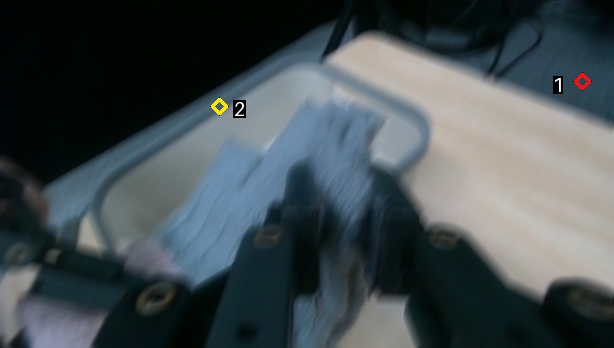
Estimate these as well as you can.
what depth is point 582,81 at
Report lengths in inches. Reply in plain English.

I'd say 45.2in.

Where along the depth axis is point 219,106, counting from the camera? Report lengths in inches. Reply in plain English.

Estimated at 13.0in.

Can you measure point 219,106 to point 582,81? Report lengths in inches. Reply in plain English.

Around 55.1in, point to point.

